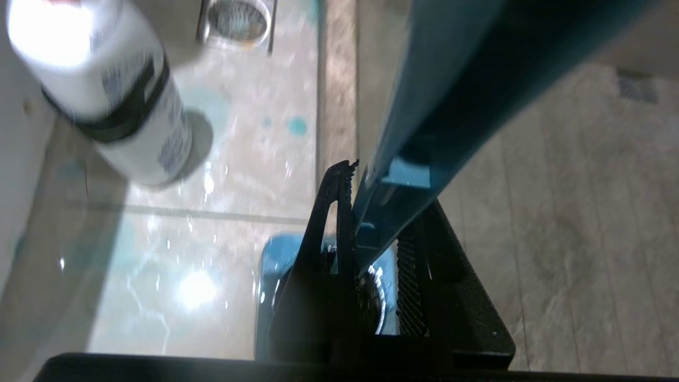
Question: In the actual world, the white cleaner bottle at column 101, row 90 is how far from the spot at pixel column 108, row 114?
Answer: about 1.0 in

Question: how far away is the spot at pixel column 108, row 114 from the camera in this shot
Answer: about 10.0 in

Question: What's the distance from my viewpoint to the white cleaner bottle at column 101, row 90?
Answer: about 9.2 in

